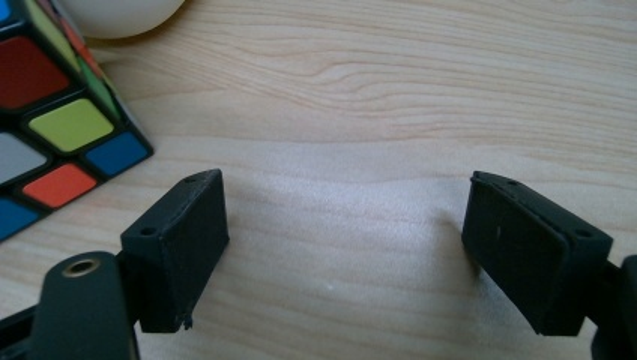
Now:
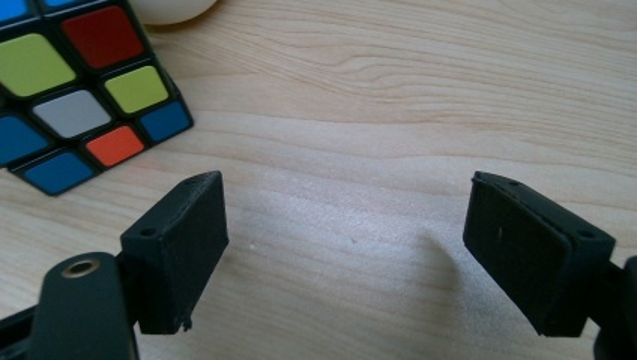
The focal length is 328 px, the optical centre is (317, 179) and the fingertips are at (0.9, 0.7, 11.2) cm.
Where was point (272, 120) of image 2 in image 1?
[242, 144]
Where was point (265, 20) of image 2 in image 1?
[234, 26]
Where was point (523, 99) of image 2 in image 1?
[523, 106]
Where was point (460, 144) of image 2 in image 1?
[453, 163]
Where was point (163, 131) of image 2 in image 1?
[116, 164]
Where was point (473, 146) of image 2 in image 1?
[468, 164]
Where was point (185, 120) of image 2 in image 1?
[142, 150]
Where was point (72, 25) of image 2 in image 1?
out of view
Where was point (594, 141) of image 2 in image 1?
[604, 152]
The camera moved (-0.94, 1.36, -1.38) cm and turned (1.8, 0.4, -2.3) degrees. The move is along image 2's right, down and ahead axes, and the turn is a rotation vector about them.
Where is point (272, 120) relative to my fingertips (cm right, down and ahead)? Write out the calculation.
Same point in image 1: (242, 144)
Lens distortion: small
Corrected for the turn = (242, 144) rotated by (-1.8, -0.4, 2.3) degrees = (241, 151)
Shift in x = 241 - 272 = -31 px
Pixels from centre = 241 - 317 = -76 px
Depth = (focal length · move right - pixels from centre · move ahead) / shift = (328 · (-0.94) - (-76) · (-1.38)) / (-31) = (-308.32 - 104.88) / (-31) = -413.2 / (-31) = 13.3 cm
Right of the camera = (x - centre x) · depth / focal length = (272 - 317) · 13.3 / 328 = -1.8 cm
Down from the camera = (y - centre y) · depth / focal length = (120 - 179) · 13.3 / 328 = -2.4 cm
Offset = (right, down, depth) - fingertips = (-1.8, -2.4, 13.3) - (0.9, 0.7, 11.2) = (-2.7, -3.1, 2.1) cm
Would the fingertips close on that exact spot? no
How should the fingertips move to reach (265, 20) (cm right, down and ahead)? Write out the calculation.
Same point in image 1: (234, 26)
Lens distortion: small
Corrected for the turn = (234, 26) rotated by (-1.8, -0.4, 2.3) degrees = (239, 35)
Shift in x = 239 - 265 = -26 px
Pixels from centre = 239 - 317 = -78 px
Depth = (focal length · move right - pixels from centre · move ahead) / shift = (328 · (-0.94) - (-78) · (-1.38)) / (-26) = (-308.32 - 107.64) / (-26) = -415.96 / (-26) = 16.0 cm
Right of the camera ≈ -2.6 cm
Down from the camera ≈ -7.9 cm
Offset = (right, down, depth) - fingertips = (-2.6, -7.9, 16.0) - (0.9, 0.7, 11.2) = (-3.5, -8.6, 4.8) cm
Would the fingertips close on that exact spot? no
